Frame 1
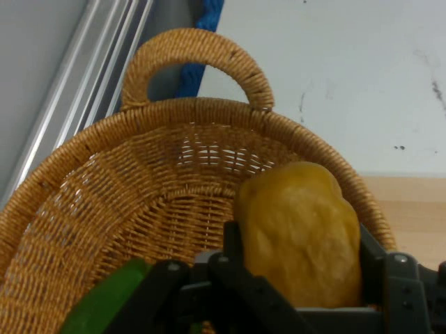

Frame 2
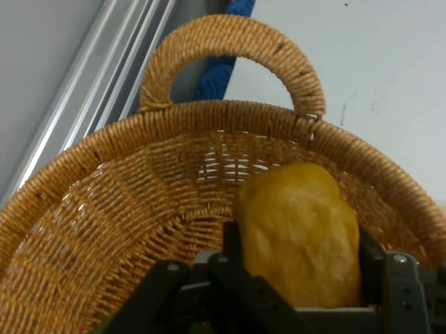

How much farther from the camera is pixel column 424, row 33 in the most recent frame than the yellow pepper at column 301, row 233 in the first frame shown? 22cm.
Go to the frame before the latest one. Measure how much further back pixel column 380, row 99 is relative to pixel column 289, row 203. 23cm.
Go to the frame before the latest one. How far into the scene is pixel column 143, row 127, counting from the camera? 31cm.
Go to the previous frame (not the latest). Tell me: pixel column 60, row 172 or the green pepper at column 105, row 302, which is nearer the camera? The green pepper at column 105, row 302.
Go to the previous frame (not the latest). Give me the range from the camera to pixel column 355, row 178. 25cm.
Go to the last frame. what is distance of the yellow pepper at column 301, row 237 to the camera 15cm.
